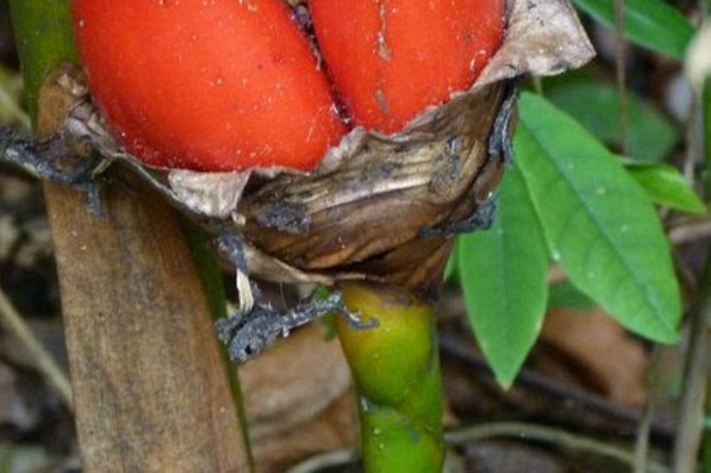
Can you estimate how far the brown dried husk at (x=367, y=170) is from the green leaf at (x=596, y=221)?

13.2 cm

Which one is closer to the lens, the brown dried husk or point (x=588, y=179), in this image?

The brown dried husk

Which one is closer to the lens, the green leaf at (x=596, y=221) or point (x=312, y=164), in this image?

Point (x=312, y=164)

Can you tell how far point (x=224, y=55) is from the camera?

37.9 cm

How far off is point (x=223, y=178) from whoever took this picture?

37.7 cm

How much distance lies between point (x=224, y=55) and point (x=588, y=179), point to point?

15.0 cm

